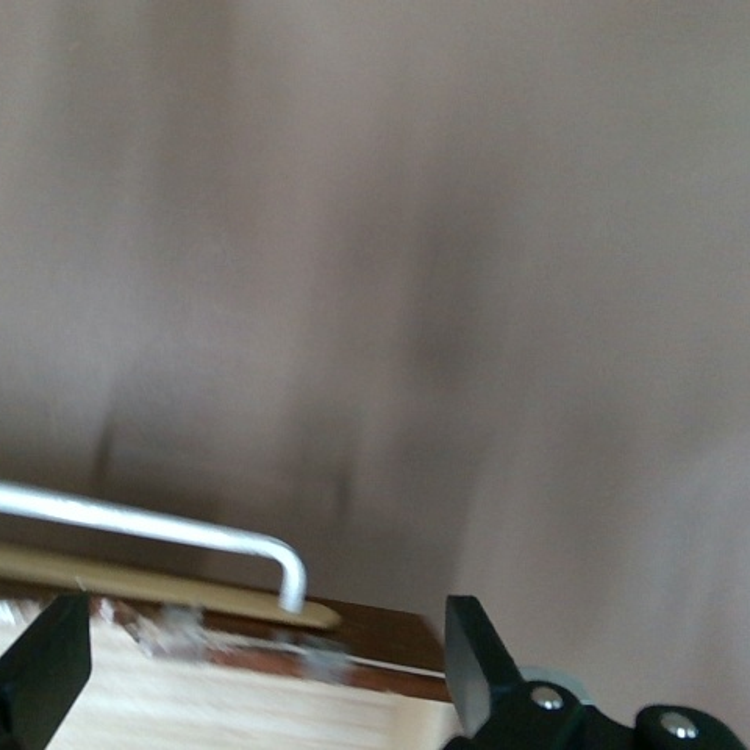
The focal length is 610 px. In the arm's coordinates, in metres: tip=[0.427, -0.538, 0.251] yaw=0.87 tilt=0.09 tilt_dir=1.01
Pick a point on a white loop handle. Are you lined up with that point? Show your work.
White loop handle: at (8, 499)
Spot straight below the gripper: (260, 442)
Offset right in the image: about -0.142 m
Offset up in the image: about -0.014 m
Image right, in the arm's axes = (cos(yaw), sin(yaw)) = (cos(0.87), sin(0.87)) = (0.645, 0.764)
Image up, in the arm's axes = (-sin(yaw), cos(yaw)) = (-0.764, 0.645)
Move = offset right * image right + offset up * image up = -0.142 * (0.645, 0.764) + (-0.014) * (-0.764, 0.645) = (-0.081, -0.118) m
Goal = tip + move = (0.427, -0.538) + (-0.081, -0.118) = (0.346, -0.656) m
Length of the move = sqrt((-0.081)^2 + (-0.118)^2) = 0.143 m
Lined up (within 0.02 m)? 0.143 >= 0.02, so no
